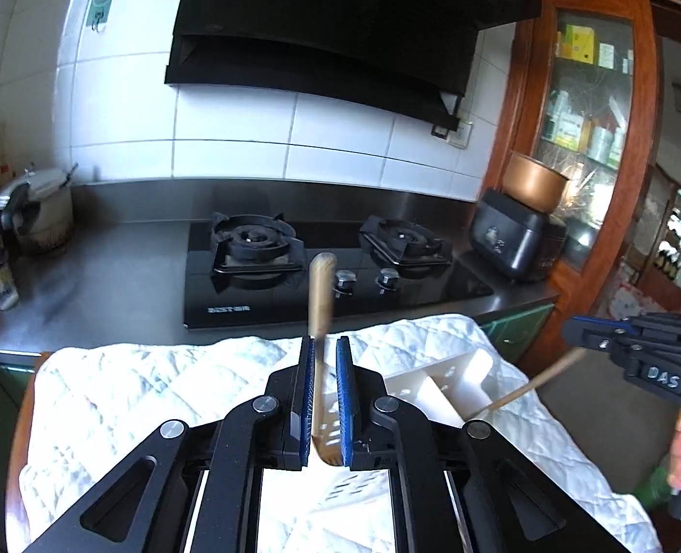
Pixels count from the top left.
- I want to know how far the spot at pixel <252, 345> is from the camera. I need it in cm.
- 39.8 centimetres
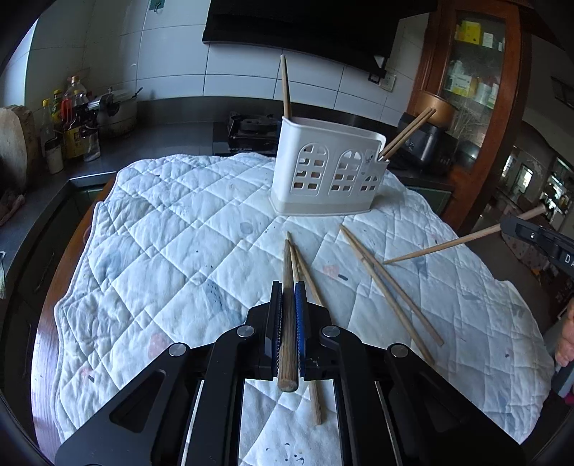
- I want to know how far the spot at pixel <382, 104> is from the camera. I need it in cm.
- 106.2 centimetres
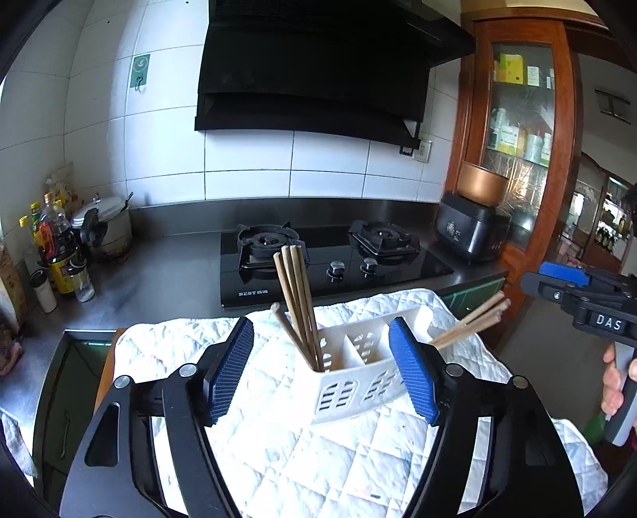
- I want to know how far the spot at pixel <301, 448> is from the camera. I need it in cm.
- 25.1 centimetres
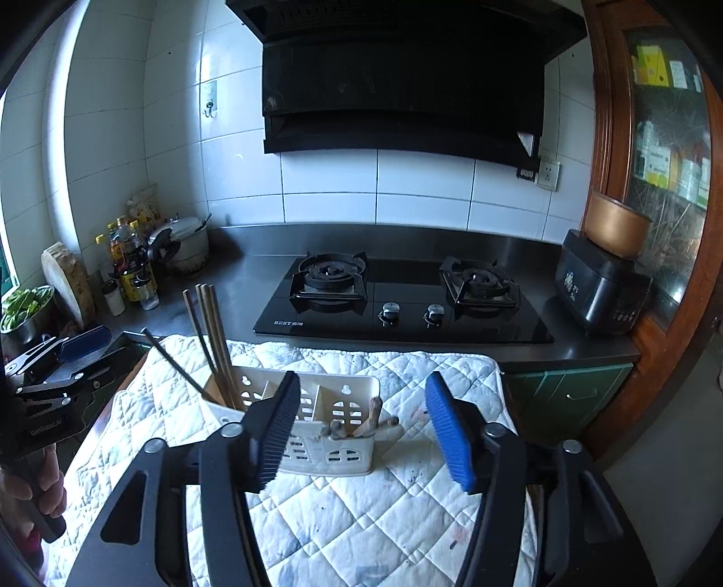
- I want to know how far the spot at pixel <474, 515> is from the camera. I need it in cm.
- 26.2 centimetres
